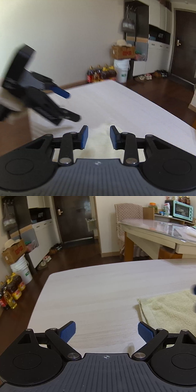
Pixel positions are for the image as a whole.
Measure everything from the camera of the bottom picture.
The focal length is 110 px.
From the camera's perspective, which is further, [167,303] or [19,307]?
[19,307]

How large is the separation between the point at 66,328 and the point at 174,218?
1887 millimetres

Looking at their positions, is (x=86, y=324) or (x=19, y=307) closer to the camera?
(x=86, y=324)

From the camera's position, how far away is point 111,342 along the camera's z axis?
172 mm

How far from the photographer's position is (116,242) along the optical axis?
1.72 m

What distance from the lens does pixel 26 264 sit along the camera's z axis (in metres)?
1.56

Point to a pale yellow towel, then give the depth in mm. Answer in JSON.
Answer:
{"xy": [178, 310], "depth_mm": 192}

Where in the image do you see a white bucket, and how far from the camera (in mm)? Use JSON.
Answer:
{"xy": [21, 270], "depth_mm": 1438}

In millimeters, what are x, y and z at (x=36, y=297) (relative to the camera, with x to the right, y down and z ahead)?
(-816, 40, 1339)

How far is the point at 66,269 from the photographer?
5.795 feet

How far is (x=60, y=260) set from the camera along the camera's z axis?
2100mm

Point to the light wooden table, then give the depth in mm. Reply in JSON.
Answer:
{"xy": [100, 289], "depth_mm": 277}

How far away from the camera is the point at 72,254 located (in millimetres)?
2255

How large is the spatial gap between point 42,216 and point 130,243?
106.39 inches

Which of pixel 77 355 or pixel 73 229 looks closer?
pixel 77 355

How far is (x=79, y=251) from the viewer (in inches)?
90.45

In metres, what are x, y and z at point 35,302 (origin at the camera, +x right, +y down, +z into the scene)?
(-0.792, 0.100, 1.265)

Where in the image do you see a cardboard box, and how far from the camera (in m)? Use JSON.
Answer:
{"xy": [14, 252], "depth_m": 1.237}

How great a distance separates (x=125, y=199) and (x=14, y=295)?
210.4 cm

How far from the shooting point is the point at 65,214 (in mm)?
2462

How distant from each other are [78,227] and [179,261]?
3.06 metres
